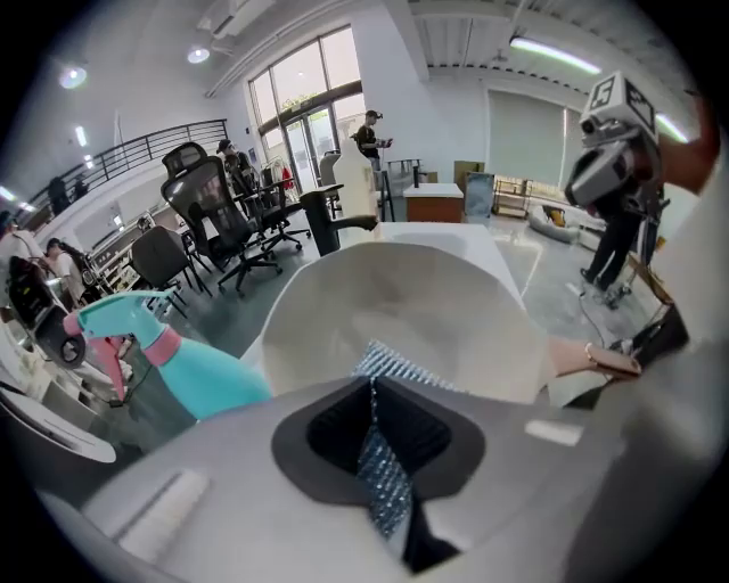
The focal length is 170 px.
The spot at pixel (218, 375) lies at roughly 0.11 m from the camera.
From the lens, the spot at pixel (396, 144) is about 2.80 m away.
As the crow flies, the spot at pixel (396, 144) to the spot at pixel (474, 220) is 2.15 m.
